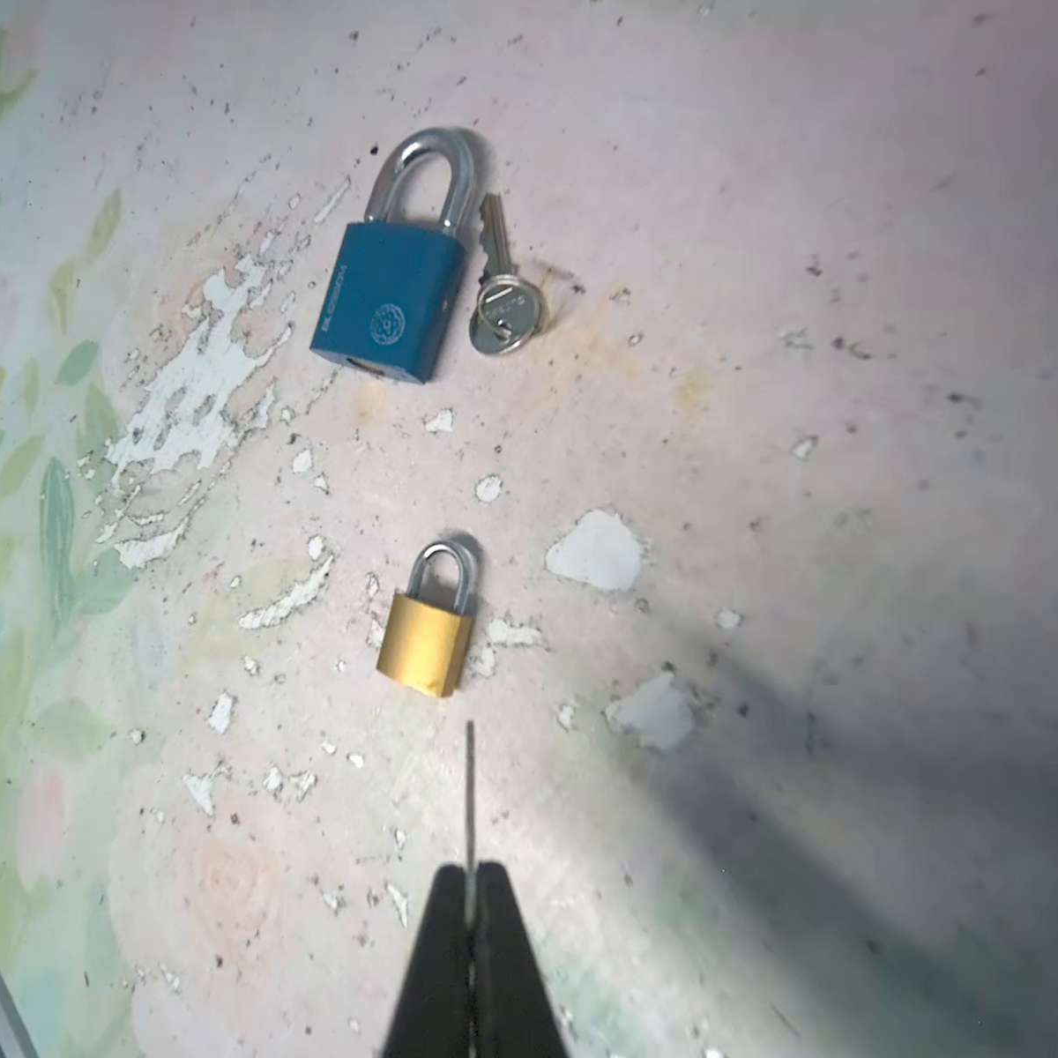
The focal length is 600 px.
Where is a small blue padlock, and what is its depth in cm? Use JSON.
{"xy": [393, 284], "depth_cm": 15.5}
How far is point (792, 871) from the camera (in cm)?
11.6
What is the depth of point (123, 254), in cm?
23.5
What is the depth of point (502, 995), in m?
0.067
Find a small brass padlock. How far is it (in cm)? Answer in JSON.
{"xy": [423, 651], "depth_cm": 14.5}
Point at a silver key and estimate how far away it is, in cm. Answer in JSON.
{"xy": [505, 321], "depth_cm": 15.4}
